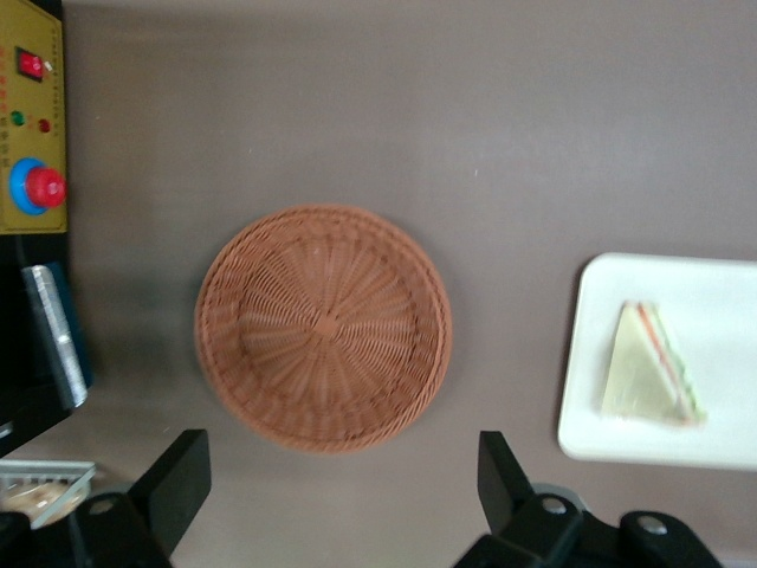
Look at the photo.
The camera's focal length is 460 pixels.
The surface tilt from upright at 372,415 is 40°.
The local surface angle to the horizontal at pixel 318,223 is 57°.
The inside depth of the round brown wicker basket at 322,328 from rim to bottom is 1.8 in.
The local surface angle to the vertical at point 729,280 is 90°.
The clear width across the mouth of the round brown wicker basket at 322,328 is 10.8 in.
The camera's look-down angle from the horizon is 80°.
